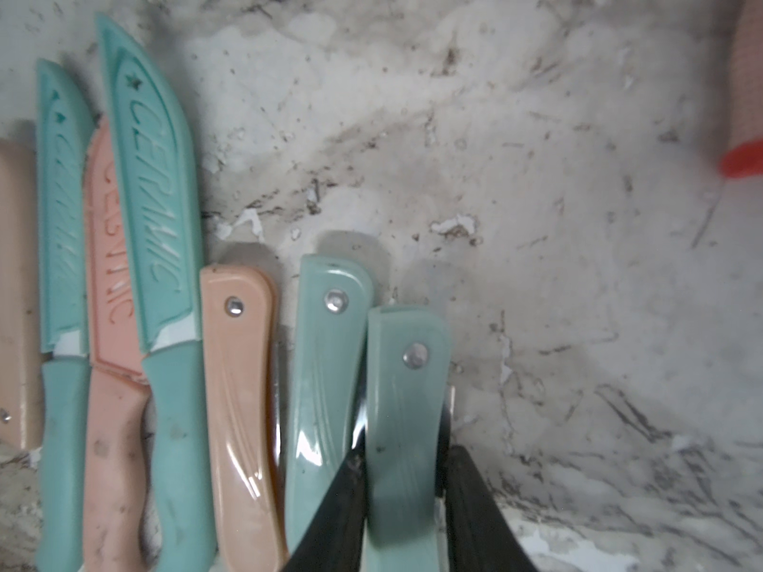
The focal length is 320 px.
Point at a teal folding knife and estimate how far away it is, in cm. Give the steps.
Pixel: (152, 137)
Edges: (133, 295), (199, 287)
Apparent span = √((199 − 133)² + (295 − 287)²) = 66 px
True span ≈ 1.9 cm
Depth = focal length × true span ÷ apparent span = 320 × 1.9 ÷ 66 = 9.2 cm
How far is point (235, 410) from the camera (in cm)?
9.7
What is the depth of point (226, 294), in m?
0.09
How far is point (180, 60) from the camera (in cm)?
9.4
